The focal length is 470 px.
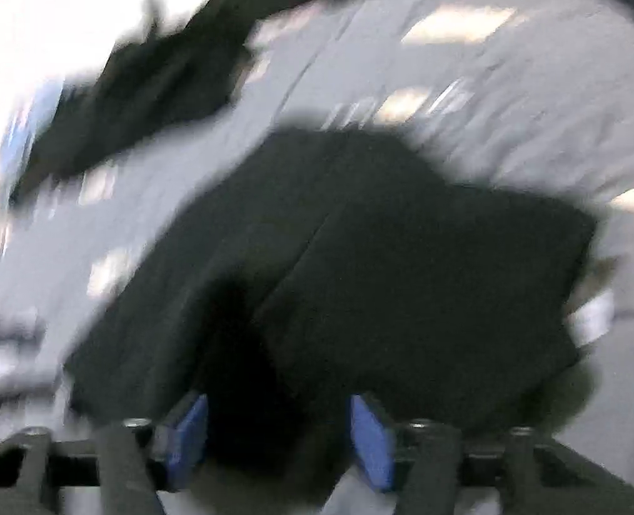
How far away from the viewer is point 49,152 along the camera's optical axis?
0.773m

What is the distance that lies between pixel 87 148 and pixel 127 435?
31.33 inches

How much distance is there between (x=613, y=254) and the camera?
26.5 cm

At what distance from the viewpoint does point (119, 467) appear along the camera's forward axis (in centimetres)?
7.3

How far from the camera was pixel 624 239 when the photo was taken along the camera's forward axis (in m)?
0.270

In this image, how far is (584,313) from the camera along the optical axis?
0.240 m

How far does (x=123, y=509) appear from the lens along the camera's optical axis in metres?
0.060

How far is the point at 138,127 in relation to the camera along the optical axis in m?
0.749

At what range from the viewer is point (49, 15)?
4.724 ft

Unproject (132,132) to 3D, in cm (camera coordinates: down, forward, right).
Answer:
(-22.4, 74.8, -31.8)

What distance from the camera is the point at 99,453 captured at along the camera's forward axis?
0.079 metres

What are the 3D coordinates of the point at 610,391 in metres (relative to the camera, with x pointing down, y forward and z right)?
(0.065, 0.198, 0.153)

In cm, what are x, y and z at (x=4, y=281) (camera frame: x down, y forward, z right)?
(2.7, 56.9, -45.4)

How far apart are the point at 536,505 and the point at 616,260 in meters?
0.259
